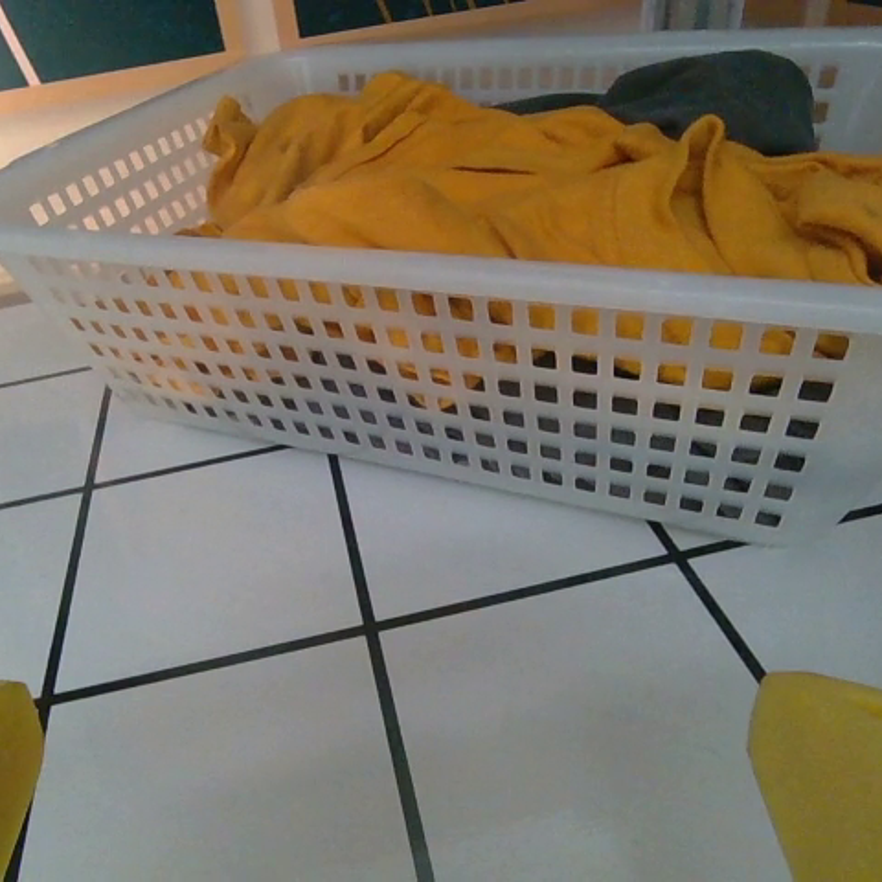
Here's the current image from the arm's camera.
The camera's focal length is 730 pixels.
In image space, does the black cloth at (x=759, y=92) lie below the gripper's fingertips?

no

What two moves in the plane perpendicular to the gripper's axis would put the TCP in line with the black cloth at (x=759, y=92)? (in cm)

14.8 cm right, then 7.2 cm up

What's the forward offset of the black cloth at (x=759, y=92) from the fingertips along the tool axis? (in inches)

9.8 in

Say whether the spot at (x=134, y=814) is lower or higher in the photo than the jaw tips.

lower

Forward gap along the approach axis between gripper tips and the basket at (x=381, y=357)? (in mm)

137 mm

